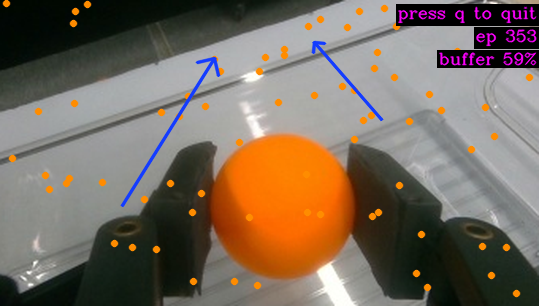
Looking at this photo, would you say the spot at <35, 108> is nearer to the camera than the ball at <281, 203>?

no

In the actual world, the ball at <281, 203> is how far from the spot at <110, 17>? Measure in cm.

119.9 cm

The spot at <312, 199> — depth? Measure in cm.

7.2 cm

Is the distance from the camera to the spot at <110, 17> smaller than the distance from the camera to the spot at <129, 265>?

no

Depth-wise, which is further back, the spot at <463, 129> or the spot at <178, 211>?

the spot at <463, 129>

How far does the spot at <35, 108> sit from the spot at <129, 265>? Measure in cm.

21.7 cm

